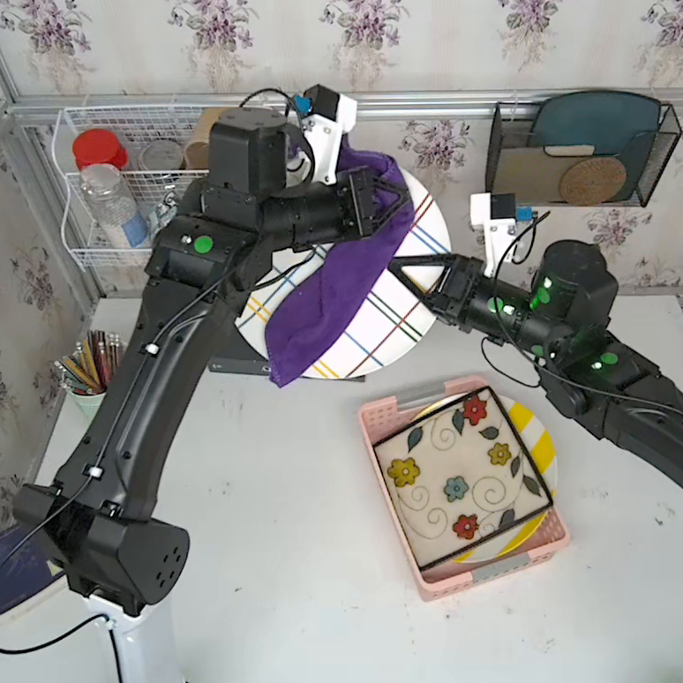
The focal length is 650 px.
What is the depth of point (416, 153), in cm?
106.8
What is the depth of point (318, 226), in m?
0.610
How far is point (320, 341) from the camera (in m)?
0.676
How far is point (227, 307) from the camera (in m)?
0.507
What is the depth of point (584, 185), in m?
0.996
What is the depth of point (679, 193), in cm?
110.3
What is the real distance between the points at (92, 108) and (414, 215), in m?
0.554
